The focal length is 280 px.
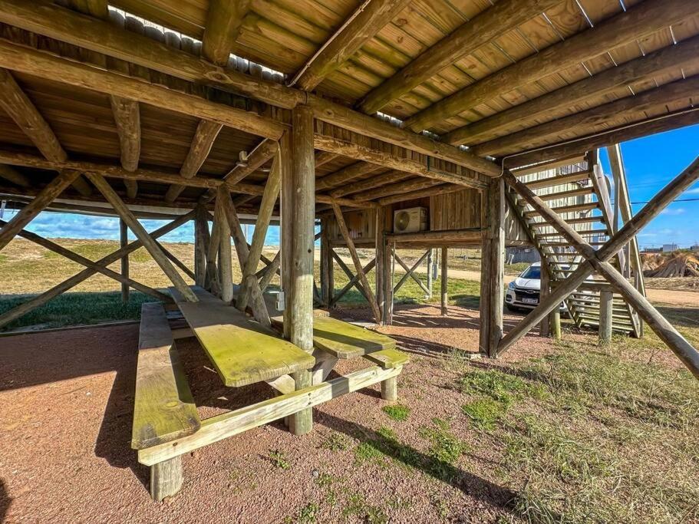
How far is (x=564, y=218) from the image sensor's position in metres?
7.91

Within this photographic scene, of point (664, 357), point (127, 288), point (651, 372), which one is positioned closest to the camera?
point (651, 372)

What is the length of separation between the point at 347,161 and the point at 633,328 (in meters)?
7.79

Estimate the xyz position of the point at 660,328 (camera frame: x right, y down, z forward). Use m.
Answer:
(3.56, 0.77, 3.17)

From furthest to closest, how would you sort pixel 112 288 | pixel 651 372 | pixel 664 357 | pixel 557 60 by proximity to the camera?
pixel 112 288 > pixel 664 357 > pixel 651 372 > pixel 557 60

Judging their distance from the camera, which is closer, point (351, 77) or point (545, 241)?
point (351, 77)

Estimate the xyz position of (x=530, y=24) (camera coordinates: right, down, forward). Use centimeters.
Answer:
(139, -183, 212)

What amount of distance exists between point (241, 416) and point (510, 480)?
227cm

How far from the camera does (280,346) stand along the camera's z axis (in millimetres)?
2729

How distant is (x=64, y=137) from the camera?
3.90 m

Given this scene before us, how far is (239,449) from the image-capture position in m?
2.62

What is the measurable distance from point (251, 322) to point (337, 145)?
255cm

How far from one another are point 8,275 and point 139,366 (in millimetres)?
17616

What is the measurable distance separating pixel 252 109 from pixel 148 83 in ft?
2.82

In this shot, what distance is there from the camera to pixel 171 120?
134 inches

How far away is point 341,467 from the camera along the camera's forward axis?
240cm

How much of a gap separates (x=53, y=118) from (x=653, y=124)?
7311 mm

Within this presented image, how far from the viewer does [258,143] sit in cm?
416

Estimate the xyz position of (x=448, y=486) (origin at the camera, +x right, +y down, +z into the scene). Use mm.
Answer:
(795, 1800, 2219)

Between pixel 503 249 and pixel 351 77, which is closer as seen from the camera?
pixel 351 77

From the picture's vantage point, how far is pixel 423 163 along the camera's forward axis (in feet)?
13.7

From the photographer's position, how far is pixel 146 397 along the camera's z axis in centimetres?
234

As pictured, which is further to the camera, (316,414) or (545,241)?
(545,241)
